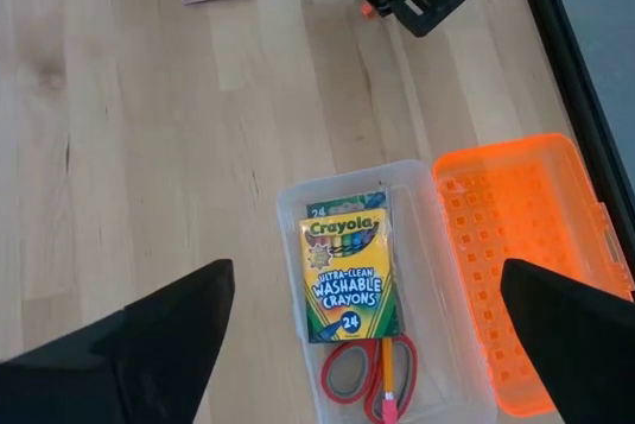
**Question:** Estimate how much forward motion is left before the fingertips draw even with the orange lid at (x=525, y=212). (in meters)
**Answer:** 0.237m.

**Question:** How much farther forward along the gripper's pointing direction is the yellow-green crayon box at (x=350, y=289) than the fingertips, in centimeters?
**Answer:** 15.8cm.

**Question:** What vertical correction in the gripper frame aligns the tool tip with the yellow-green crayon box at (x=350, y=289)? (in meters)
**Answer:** Down by 0.103m.

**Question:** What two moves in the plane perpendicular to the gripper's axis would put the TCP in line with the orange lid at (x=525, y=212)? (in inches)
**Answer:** Right by 6.7in, then down by 2.8in.

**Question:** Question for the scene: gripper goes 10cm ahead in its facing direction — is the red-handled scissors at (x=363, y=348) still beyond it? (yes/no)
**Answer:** Yes.

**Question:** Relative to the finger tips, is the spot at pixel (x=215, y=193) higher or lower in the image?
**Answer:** Higher.

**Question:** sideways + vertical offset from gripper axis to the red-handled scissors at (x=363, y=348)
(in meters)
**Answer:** Right by 0.016m, then down by 0.160m.

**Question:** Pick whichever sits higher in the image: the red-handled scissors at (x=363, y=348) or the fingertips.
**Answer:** The fingertips.

